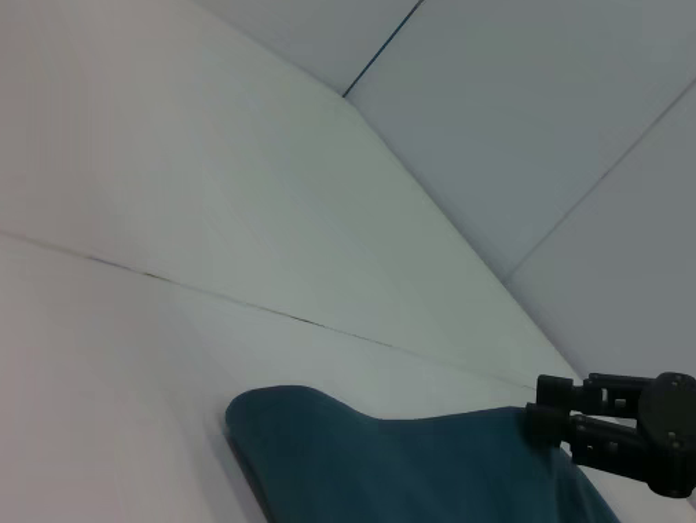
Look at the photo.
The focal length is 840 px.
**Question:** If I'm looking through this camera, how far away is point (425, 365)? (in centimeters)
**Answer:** 59.5 cm

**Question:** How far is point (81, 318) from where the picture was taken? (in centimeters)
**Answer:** 35.5 cm

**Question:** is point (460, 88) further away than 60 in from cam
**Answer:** no

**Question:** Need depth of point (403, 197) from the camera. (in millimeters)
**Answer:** 971 mm

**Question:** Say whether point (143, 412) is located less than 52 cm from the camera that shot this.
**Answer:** yes

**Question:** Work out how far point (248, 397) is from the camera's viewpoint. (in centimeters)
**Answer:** 38.1 cm

